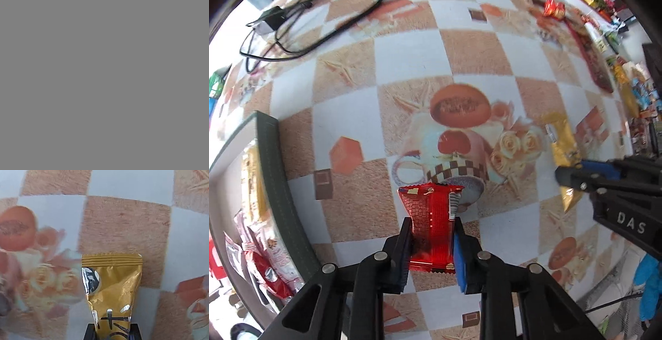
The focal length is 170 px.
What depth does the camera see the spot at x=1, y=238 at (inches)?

7.5

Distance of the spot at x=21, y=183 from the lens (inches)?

7.6

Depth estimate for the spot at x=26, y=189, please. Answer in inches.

7.5

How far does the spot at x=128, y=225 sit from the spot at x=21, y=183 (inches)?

5.7

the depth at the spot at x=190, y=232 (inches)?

6.3

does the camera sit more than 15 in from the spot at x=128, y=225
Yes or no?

no

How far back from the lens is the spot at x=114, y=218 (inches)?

6.8

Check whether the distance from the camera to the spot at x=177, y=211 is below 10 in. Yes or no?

yes

